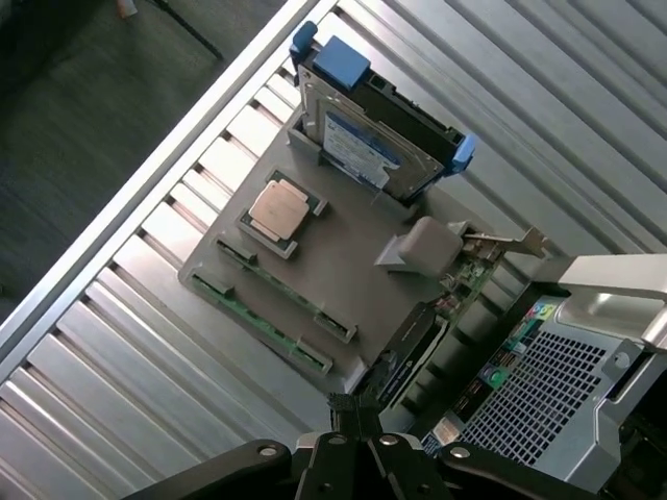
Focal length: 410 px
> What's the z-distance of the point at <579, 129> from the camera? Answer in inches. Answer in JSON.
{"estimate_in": 15.5}
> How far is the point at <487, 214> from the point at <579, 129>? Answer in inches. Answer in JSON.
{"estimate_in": 4.9}
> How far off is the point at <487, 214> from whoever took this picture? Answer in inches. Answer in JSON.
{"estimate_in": 15.2}
